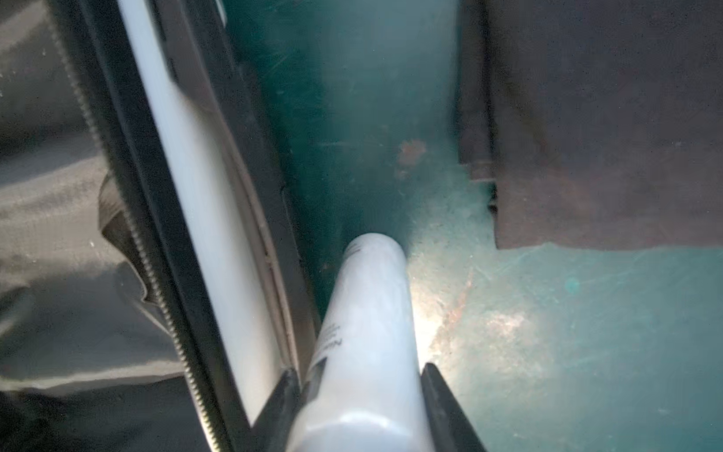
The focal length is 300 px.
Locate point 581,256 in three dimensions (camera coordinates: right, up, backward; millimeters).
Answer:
(117, -15, -164)

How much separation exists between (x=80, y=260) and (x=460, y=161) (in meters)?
0.276

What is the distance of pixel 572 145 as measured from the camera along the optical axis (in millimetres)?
129

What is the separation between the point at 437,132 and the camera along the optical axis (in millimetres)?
161

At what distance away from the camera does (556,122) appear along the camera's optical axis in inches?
5.09

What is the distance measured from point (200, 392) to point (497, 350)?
0.164m

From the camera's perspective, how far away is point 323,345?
9.2 cm

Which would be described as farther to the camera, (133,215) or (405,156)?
(405,156)

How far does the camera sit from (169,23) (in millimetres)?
85

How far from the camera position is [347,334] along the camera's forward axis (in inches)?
3.62

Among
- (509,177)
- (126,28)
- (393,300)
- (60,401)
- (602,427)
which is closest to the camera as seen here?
(126,28)

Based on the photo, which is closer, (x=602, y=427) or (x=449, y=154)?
(x=449, y=154)

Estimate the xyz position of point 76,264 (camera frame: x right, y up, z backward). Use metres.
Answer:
(-0.217, -0.027, -0.219)

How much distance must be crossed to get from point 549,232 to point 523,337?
0.228 ft

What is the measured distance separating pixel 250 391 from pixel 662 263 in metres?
0.202

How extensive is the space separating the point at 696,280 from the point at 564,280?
0.059 metres

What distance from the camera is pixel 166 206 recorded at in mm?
83

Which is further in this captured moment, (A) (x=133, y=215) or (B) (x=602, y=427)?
(B) (x=602, y=427)

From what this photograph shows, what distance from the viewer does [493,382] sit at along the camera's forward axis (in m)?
0.192

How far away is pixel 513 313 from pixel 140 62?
0.202m

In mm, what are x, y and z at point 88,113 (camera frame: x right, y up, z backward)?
(-70, 27, -73)

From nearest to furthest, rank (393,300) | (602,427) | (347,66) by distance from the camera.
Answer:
1. (393,300)
2. (347,66)
3. (602,427)

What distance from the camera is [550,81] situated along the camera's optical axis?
12.8 centimetres
